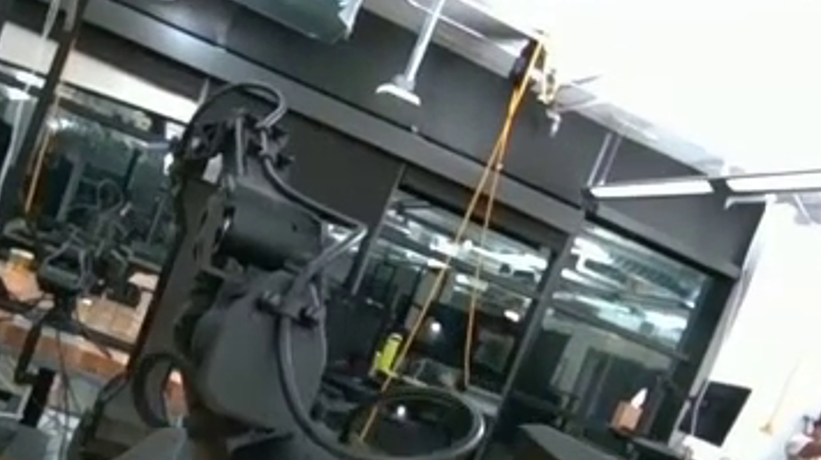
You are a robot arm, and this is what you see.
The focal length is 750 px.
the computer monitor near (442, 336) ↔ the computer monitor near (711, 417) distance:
165.5 cm
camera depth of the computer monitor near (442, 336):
461.2 cm
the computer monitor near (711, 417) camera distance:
440.9 cm
